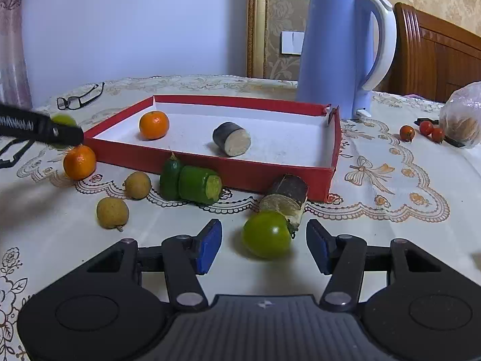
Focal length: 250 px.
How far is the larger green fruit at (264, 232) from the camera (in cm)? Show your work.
Physical size ≈ 3.4 cm
Opposite edges: (259, 212), (271, 258)
Size in the image = √((271 − 259)² + (258 − 212)²) = 48 px
Depth = focal length × physical size ÷ size in the image = 250 × 3.4 ÷ 48 = 17.7 cm
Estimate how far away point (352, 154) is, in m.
0.31
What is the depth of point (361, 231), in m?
0.20
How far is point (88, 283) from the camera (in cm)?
5.3
